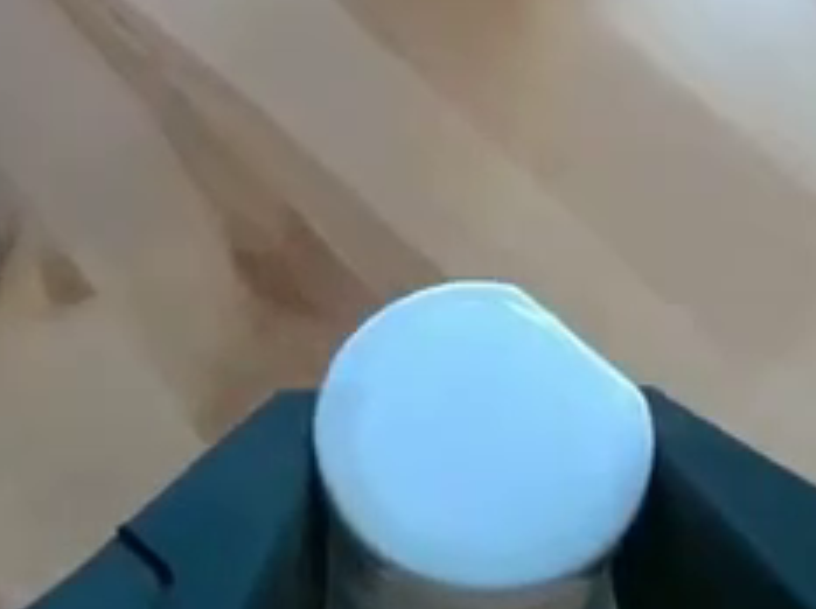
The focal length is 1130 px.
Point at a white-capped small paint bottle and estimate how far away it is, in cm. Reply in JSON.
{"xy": [481, 421], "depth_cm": 8.8}
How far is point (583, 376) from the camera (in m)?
0.091
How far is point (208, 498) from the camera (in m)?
0.079
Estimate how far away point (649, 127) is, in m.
0.250
